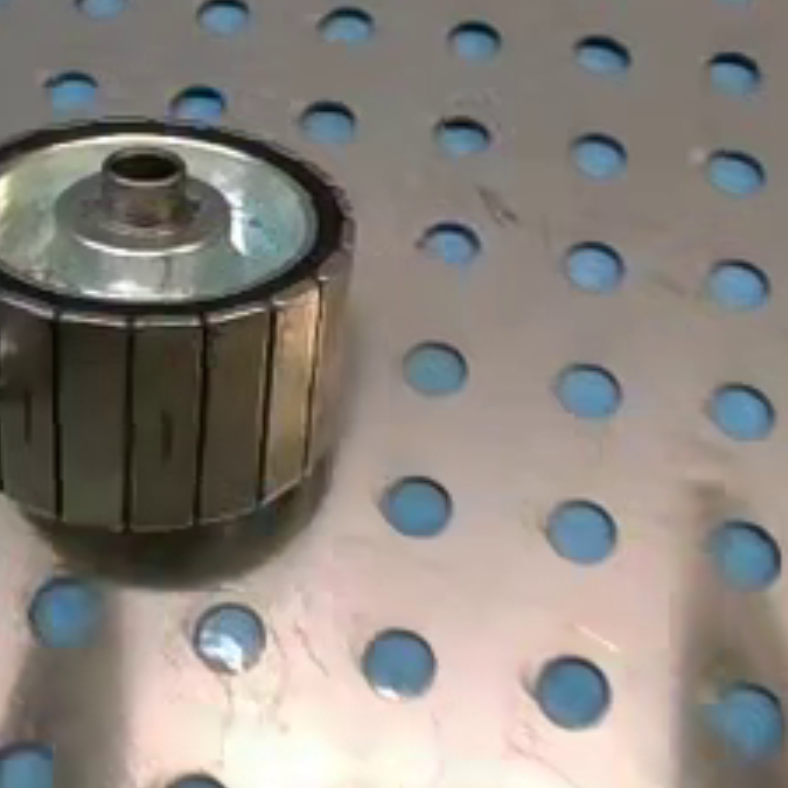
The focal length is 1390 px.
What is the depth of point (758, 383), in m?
0.14
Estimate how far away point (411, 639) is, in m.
0.12
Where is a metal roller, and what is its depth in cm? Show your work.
Location: (148, 271)
Endpoints: (141, 120), (141, 530)
Apparent span = 530 - 120 = 410 px
True span: about 3.8 cm
Depth = focal length * true span / apparent span = 1390 * 3.8 / 410 = 12.9 cm
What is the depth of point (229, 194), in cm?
13.0
